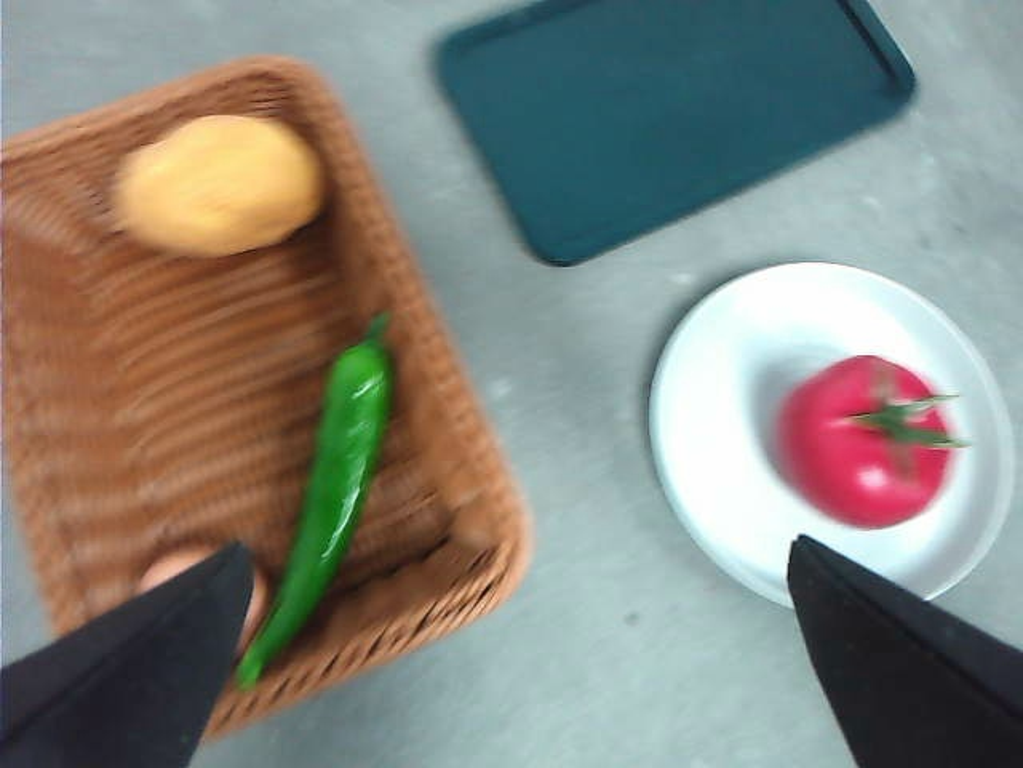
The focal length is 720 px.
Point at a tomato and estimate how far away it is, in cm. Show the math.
Pixel: (865, 440)
Opposite edges: (827, 513), (902, 367)
Size in pixels = sqrt((902 - 827)**2 + (513 - 367)**2) = 164 px
True size ~ 8.0 cm
Distance from the camera = focal length * true size / size in pixels = 720 * 8.0 / 164 = 35.1 cm
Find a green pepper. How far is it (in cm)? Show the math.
Pixel: (357, 400)
Opposite edges: (280, 650), (385, 317)
Size in pixels = sqrt((385 - 280)**2 + (650 - 317)**2) = 349 px
True size ~ 15.9 cm
Distance from the camera = focal length * true size / size in pixels = 720 * 15.9 / 349 = 32.8 cm
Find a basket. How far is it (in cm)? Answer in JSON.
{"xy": [165, 376], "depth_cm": 38.3}
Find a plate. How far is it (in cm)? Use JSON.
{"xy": [787, 320], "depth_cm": 40.8}
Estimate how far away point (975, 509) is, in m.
0.38
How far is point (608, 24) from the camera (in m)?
0.45
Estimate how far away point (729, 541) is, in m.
0.38
